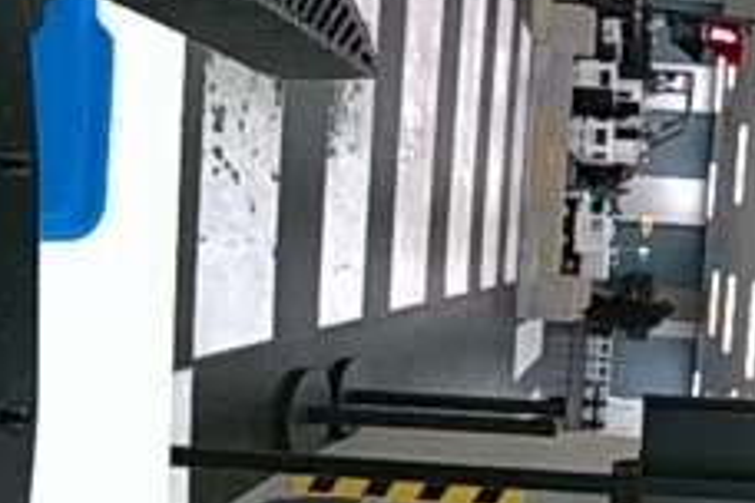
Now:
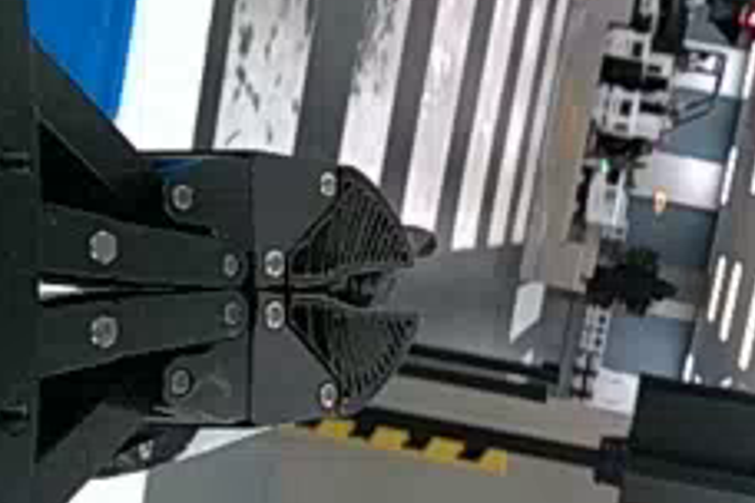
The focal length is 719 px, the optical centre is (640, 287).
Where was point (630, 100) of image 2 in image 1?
[605, 129]
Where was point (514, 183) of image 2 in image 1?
[500, 224]
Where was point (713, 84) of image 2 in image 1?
[684, 102]
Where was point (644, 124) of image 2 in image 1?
[620, 150]
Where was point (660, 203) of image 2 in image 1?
[647, 226]
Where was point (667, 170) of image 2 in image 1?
[650, 192]
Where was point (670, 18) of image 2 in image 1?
[633, 44]
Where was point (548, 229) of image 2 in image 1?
[539, 266]
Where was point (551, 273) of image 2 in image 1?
[547, 308]
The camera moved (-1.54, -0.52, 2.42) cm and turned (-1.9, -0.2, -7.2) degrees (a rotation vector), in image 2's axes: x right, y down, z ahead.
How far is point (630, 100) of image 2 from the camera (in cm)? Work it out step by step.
In image 1: (605, 129)
Lens distortion: small
Without the rotation = (605, 129) rotated by (1.9, 0.2, 7.2) degrees = (629, 101)
Disparity in x = 629 − 630 = -1 px, too small to triangulate
Depth by eye ≈ 882.6 cm
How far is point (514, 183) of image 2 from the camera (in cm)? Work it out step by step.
In image 1: (500, 224)
Lens distortion: small
Without the rotation = (500, 224) rotated by (1.9, 0.2, 7.2) degrees = (513, 183)
Disparity in x = 513 − 514 = -1 px, too small to triangulate
Depth by eye ≈ 538.6 cm
